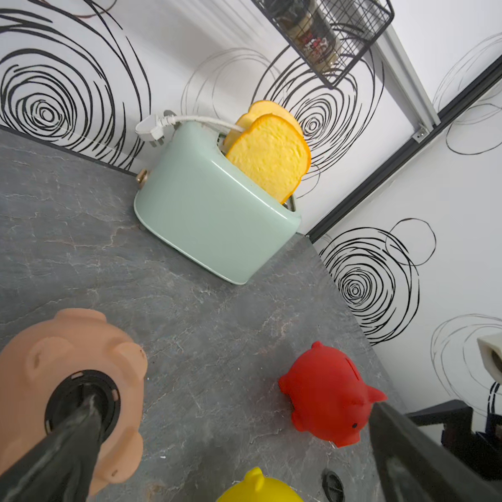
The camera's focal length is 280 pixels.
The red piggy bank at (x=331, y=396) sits 0.317m from the gripper's fingertips.
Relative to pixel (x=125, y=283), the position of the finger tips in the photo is lower.
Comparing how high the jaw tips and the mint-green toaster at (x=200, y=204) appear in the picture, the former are lower.
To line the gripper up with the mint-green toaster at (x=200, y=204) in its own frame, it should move 0.045m left and 0.032m down.
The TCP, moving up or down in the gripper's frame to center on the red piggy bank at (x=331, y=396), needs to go 0.227m down.
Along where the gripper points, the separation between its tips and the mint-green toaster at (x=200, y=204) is 0.316m.
